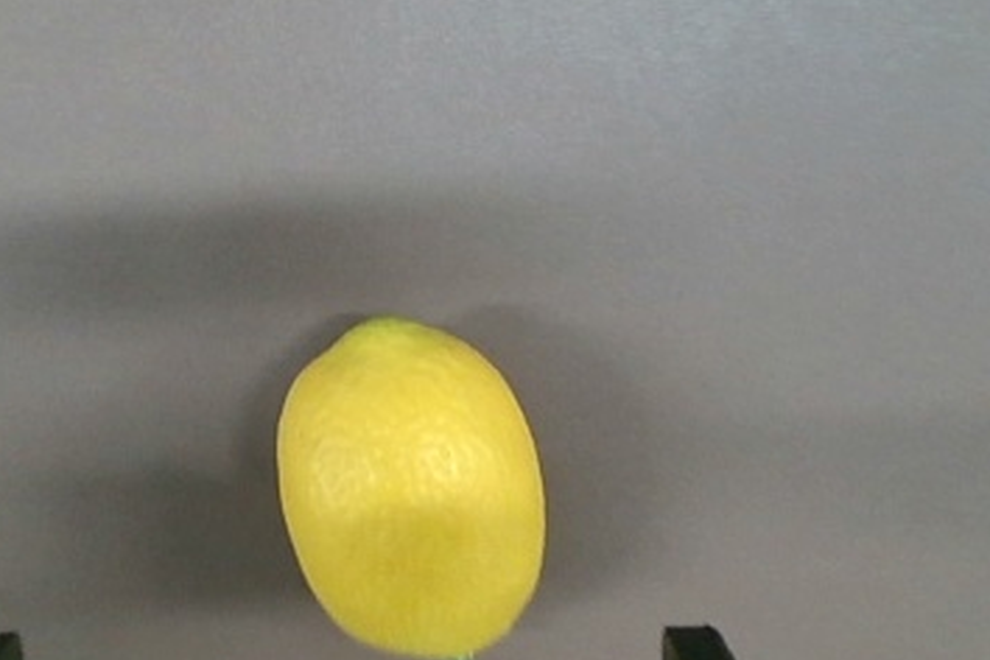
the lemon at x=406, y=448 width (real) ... 2.4 inches
